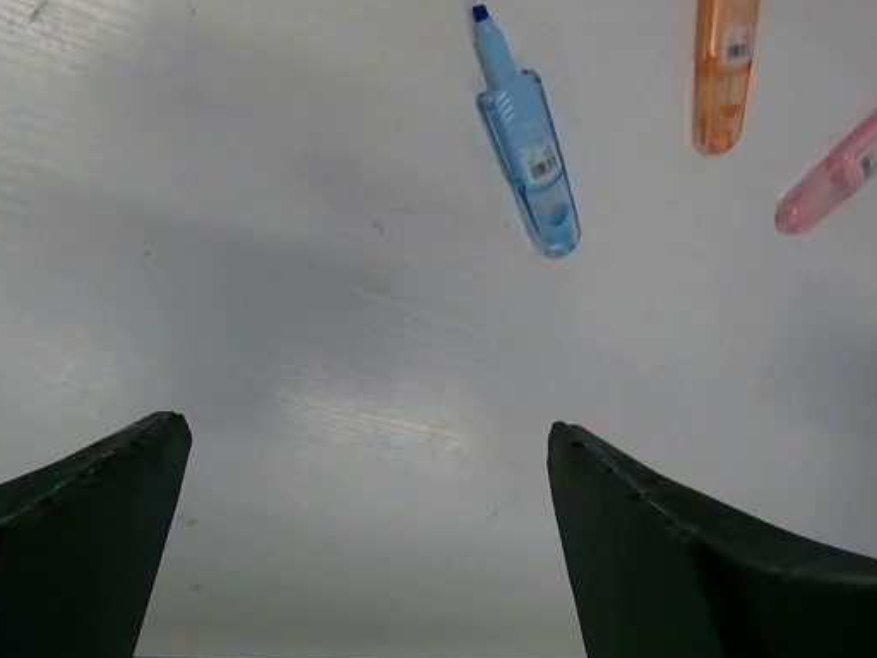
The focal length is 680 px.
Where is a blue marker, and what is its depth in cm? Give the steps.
Pixel: (514, 107)
Edge pixels: (480, 6), (564, 256)
Apparent size = √((564 − 480)² + (256 − 6)²) = 264 px
Real size ≈ 11.3 cm
Depth = focal length × real size / apparent size = 680 × 11.3 / 264 = 29.1 cm
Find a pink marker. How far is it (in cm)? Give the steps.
Pixel: (872, 146)
Edge pixels: (846, 139), (876, 174)
Apparent size = √((876 − 846)² + (174 − 139)²) = 46 px
Real size ≈ 2.5 cm
Depth = focal length × real size / apparent size = 680 × 2.5 / 46 = 37.0 cm
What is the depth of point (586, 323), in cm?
34.4
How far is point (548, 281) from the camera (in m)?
0.327
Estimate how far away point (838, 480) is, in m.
0.472
